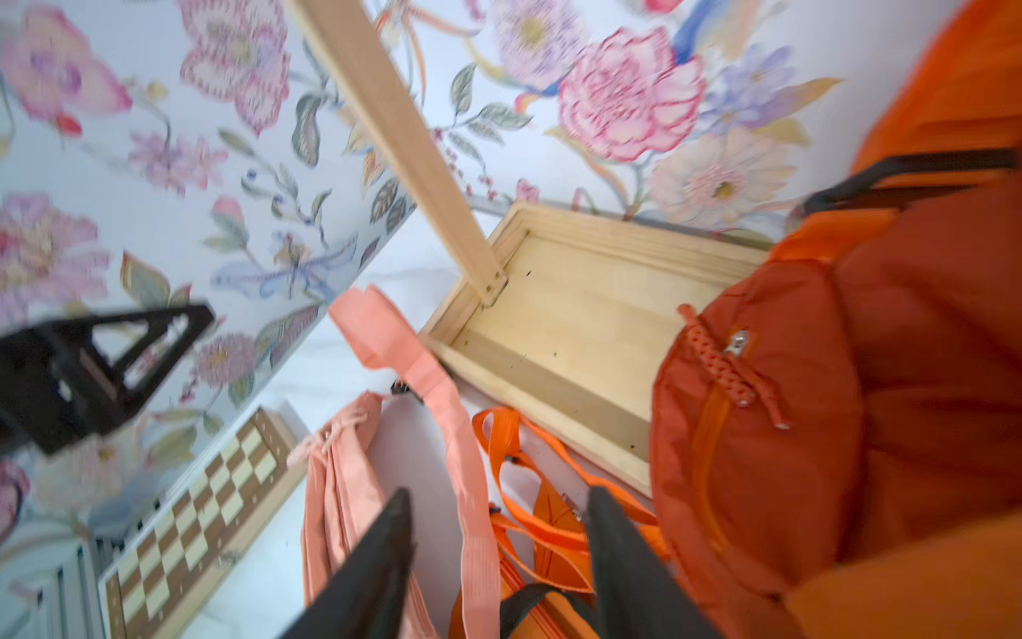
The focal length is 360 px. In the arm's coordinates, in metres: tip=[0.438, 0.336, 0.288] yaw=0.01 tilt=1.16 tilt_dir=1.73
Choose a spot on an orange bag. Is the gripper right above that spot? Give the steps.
Orange bag: at (829, 386)
Spot straight below the gripper: (604, 579)
Offset right in the picture ≈ 0.168 m
Offset up in the picture ≈ 0.087 m
Picture right, in the arm's axes = (cos(yaw), sin(yaw)) = (cos(0.01), sin(0.01)) = (1.000, 0.010)
Picture up, in the arm's axes = (-sin(yaw), cos(yaw)) = (-0.010, 1.000)
Move = offset right · picture right + offset up · picture up = 0.168 · (1.000, 0.010) + 0.087 · (-0.010, 1.000) = (0.167, 0.089) m
New position = tip + move = (0.438, 0.336) + (0.167, 0.089) = (0.605, 0.425) m
Length of the move = √(0.167² + 0.089²) = 0.189 m
Lined up (within 0.02 m)? 0.189 ≥ 0.02, so no
